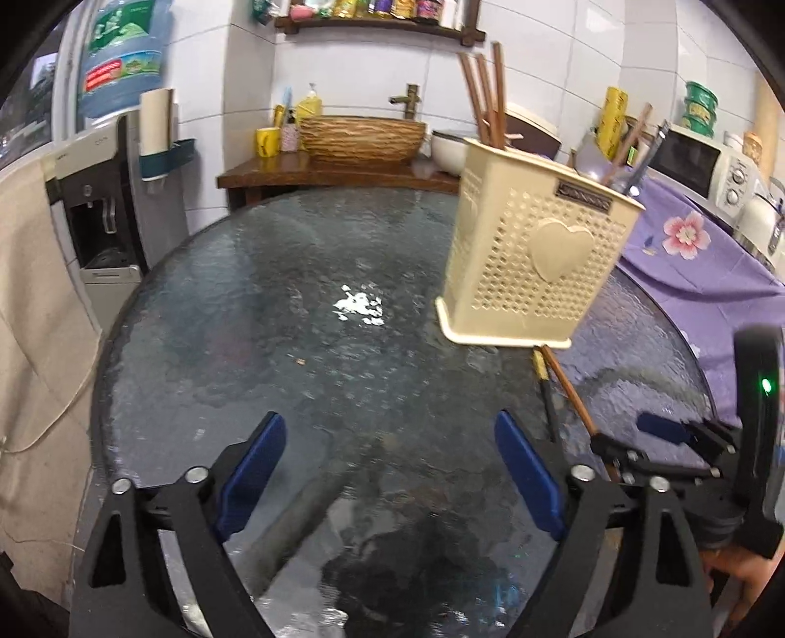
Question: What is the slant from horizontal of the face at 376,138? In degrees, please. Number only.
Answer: 80

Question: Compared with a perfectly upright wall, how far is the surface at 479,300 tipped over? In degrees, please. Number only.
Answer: 2

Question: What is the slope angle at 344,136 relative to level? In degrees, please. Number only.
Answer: 80

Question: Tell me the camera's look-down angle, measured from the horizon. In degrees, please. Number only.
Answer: 39

